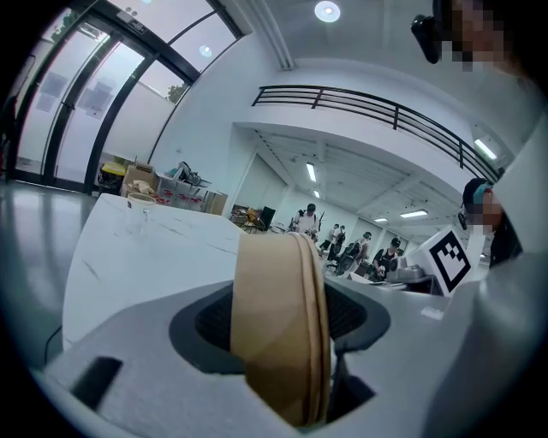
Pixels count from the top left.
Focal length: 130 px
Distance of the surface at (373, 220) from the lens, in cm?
It's about 478.3cm away.
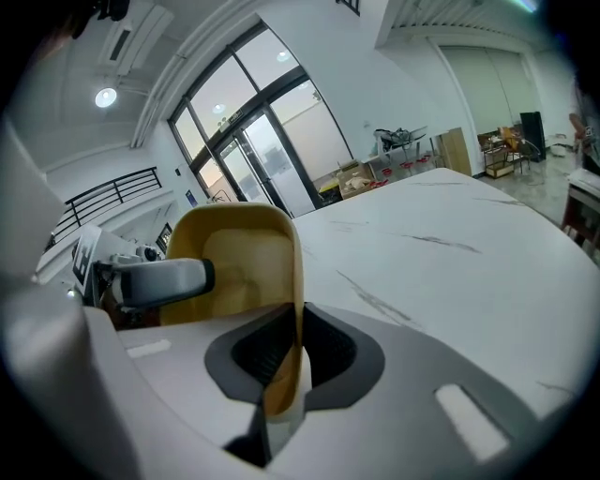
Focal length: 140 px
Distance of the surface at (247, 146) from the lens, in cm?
It's about 254.3cm away.
